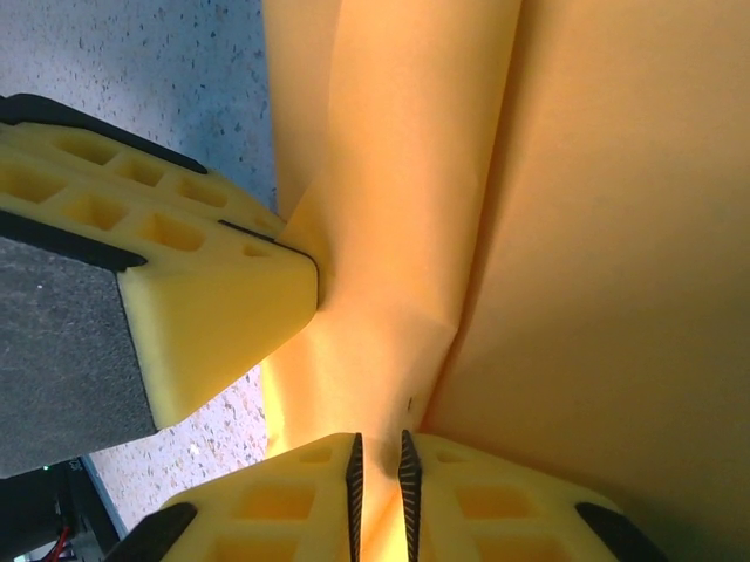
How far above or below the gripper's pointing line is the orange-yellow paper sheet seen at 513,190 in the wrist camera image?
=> 5.3 centimeters up.
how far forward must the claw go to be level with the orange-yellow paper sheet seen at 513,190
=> 0.5 centimeters.
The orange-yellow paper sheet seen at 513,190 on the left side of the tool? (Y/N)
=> N.
